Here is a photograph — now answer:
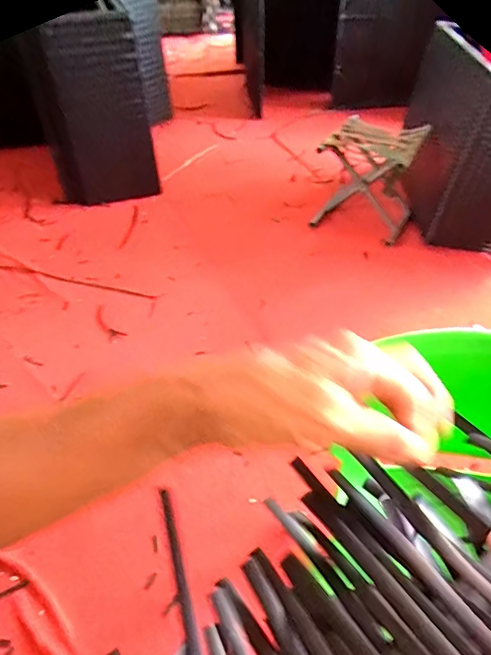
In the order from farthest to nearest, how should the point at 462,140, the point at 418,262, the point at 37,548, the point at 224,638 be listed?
the point at 418,262 → the point at 462,140 → the point at 37,548 → the point at 224,638

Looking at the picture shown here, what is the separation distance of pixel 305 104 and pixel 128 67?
112.5 centimetres

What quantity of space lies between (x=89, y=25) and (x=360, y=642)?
6.584 ft

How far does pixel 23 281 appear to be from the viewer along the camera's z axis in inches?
59.22

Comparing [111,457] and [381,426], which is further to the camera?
[111,457]

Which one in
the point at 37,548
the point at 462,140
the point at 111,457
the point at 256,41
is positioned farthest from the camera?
the point at 256,41

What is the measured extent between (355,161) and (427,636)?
5.517 feet

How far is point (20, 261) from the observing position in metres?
1.784

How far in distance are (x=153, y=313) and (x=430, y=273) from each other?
89.1 cm

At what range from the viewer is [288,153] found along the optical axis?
7.690 feet

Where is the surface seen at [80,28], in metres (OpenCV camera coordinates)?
(-0.566, -1.025, 1.649)

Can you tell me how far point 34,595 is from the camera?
2.725 feet

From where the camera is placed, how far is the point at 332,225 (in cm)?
168.8

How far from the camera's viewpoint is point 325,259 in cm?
164.8

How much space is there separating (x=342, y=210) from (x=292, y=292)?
36.3cm

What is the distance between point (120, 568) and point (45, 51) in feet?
4.693

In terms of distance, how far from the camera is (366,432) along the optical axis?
22.7 centimetres

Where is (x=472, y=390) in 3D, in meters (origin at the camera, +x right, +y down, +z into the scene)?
(0.254, 0.071, 0.539)

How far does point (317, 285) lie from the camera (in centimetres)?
160.4

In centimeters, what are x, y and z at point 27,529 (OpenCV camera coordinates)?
(-12.5, 11.6, 27.6)

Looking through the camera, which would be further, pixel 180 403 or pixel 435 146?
pixel 435 146

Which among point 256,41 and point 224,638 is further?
point 256,41

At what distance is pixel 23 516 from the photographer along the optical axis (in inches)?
10.59
